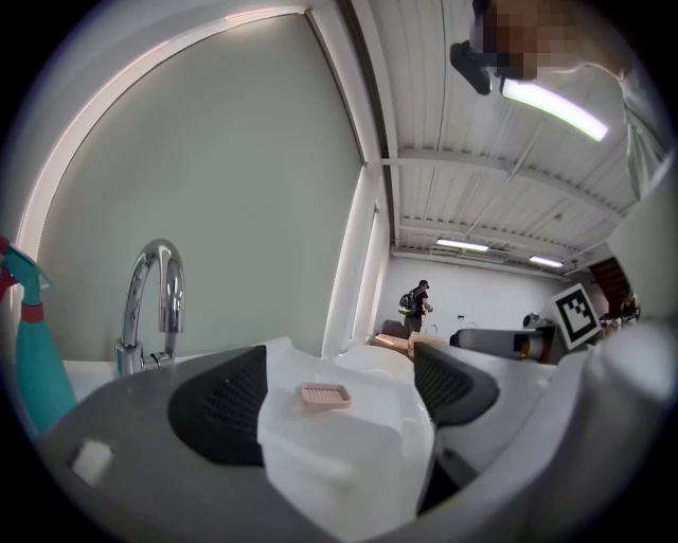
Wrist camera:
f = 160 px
Q: Estimate the true distance between the spot at <463, 291> and the spot at <418, 239>.
A: Approx. 2.00 m.
Q: Judging from the image, how far is the spot at <370, 284> from the spot at <432, 265>?
A: Approx. 2.99 m.
Q: Find how much deeper the spot at <388, 210> is than the spot at <370, 284> in this image.
A: Approx. 0.42 m.
Q: In this picture, how far from the camera is the spot at <373, 198>?
A: Approx. 1.68 m.
Q: Which one's nearer, the spot at <204, 312> or the spot at <432, 265>?
A: The spot at <204, 312>.
Q: I need to know if the spot at <463, 291> is closer than 2 m to the camera. (Y/N)
A: N.
